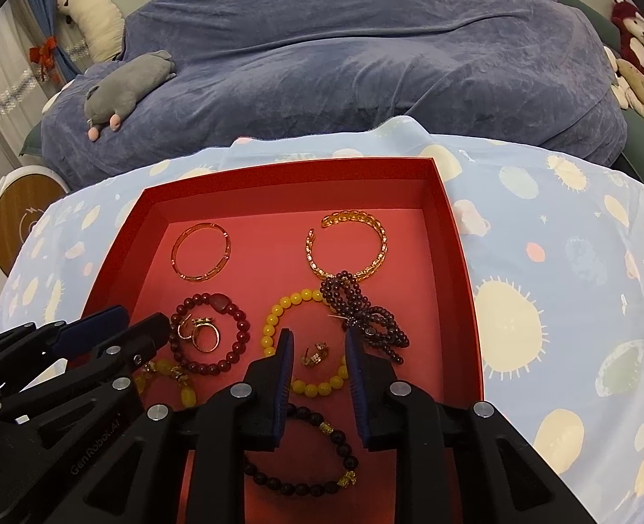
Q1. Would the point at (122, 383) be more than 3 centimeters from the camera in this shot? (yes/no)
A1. yes

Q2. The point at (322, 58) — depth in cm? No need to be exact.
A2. ~60 centimeters

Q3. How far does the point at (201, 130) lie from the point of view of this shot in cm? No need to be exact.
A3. ~66 centimeters

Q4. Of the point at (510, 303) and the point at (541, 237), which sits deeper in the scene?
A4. the point at (541, 237)

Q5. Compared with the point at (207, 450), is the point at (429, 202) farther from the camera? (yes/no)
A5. yes

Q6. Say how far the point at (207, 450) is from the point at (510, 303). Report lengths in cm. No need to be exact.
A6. ~18 centimeters

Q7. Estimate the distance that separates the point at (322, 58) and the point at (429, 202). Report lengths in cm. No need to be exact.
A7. ~66 centimeters

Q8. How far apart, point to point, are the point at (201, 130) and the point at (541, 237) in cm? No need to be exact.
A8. ~80 centimeters

